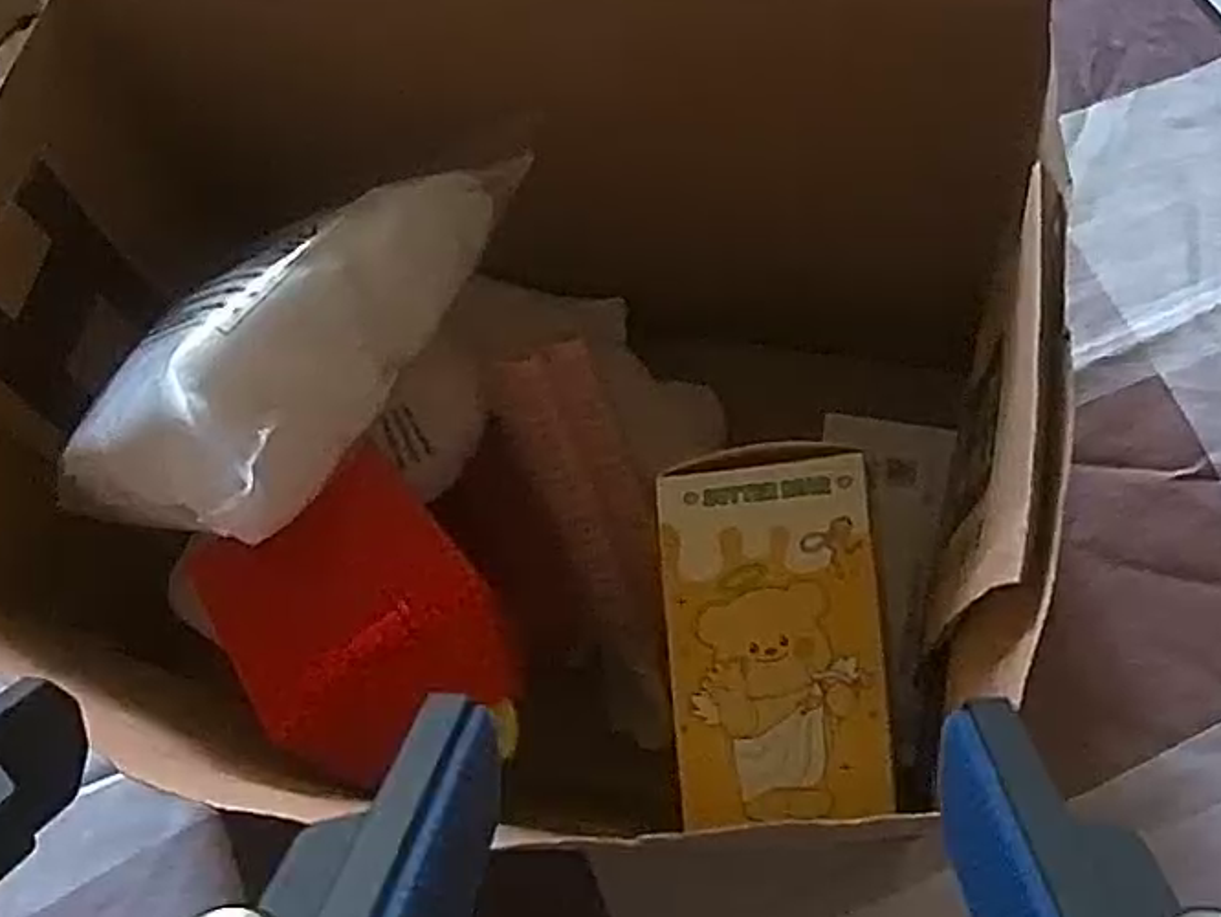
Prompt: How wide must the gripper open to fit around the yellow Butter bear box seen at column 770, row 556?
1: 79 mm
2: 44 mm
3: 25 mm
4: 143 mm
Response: 2

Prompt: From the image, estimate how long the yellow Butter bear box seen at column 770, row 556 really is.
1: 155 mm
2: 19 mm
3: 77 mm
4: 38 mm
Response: 3

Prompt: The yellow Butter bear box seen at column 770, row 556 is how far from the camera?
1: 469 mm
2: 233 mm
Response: 2

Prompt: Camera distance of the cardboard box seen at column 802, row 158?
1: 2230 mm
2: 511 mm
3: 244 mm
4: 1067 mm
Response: 3

